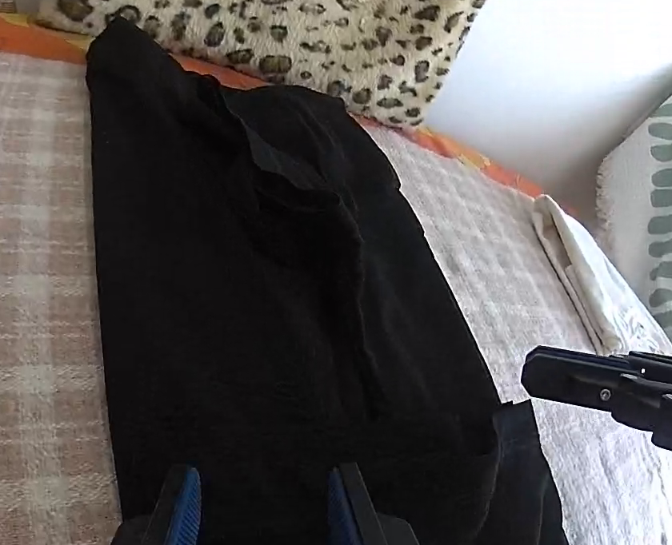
**Where along the depth axis is point (128, 374), counting from the camera?
(A) 250 mm (B) 142 mm**
B

**From this vantage point, how far off is point (390, 105)?
(A) 420 mm (B) 661 mm**
A

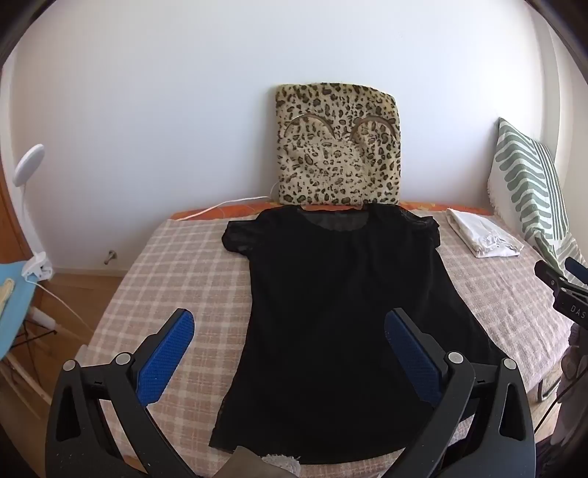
**Where along the depth axis is point (244, 175), counting from the camera?
(A) 628 mm (B) 288 mm**
A

**From this vantage point, how far off is point (254, 354)?
(A) 139 mm (B) 256 mm (C) 473 mm**
B

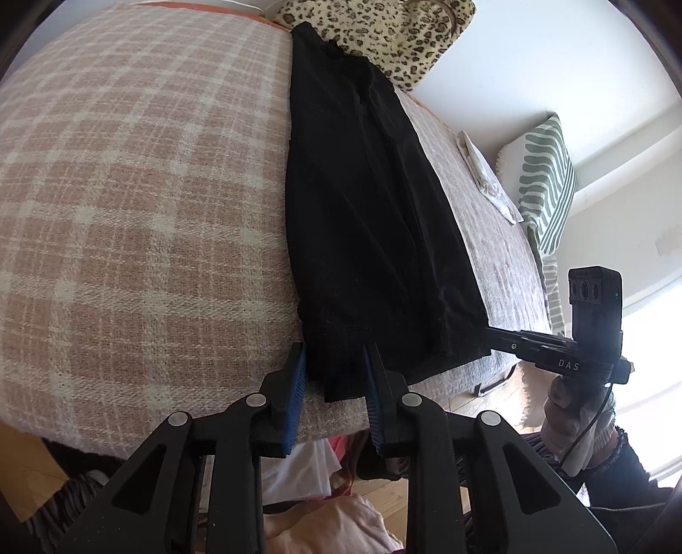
**Where along the depth axis is point (309, 133), counting from the camera?
(A) 175 mm (B) 297 mm**
A

**From this vantage point, how far off is point (292, 422)?
(A) 109 mm (B) 32 mm (C) 73 mm (D) 48 mm**
C

